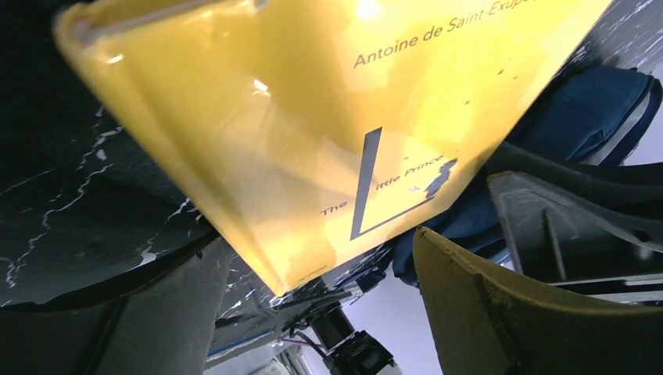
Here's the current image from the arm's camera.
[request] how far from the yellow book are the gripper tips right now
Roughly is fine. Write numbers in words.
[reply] Seventy-one millimetres
